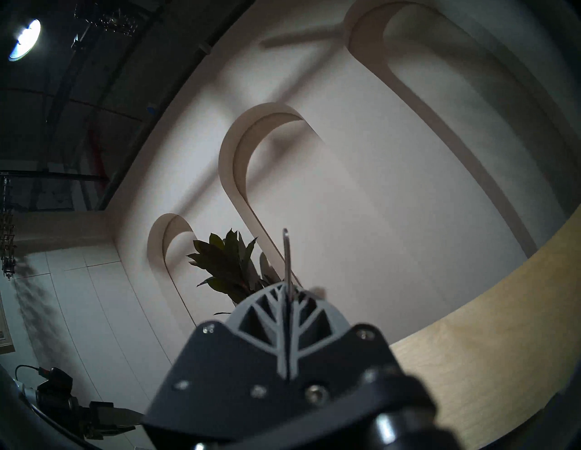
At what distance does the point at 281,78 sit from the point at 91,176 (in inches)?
84.13

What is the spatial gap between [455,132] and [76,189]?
5345 millimetres

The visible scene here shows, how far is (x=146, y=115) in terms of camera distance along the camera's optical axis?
6.871 ft

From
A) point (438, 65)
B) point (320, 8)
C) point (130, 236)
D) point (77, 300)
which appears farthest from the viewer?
point (130, 236)

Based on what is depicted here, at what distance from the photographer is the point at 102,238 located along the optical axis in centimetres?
236.9

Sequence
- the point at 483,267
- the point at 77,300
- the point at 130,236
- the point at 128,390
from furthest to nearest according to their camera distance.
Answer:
the point at 130,236 → the point at 77,300 → the point at 128,390 → the point at 483,267

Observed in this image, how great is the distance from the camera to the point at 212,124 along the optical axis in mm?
1767

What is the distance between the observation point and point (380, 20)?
1345 millimetres

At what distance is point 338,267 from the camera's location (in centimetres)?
156.1

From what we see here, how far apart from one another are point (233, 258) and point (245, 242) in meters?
0.214

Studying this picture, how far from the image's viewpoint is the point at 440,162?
1100mm

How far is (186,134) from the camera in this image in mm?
1900

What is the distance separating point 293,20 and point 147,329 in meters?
3.183

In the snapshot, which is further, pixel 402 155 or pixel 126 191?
pixel 126 191

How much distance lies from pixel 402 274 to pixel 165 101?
2582mm

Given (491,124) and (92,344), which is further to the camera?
(92,344)

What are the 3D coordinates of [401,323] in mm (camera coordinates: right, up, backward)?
(758, -656, -1383)

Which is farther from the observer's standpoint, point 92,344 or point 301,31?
point 92,344

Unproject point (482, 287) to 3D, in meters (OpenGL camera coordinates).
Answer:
(1.062, -0.338, -1.042)

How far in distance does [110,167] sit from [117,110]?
3.139ft

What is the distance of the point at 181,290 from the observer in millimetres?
2297

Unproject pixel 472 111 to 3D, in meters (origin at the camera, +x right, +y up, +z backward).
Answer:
(1.147, 0.707, -1.143)

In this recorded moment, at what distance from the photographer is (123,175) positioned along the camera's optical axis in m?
2.382
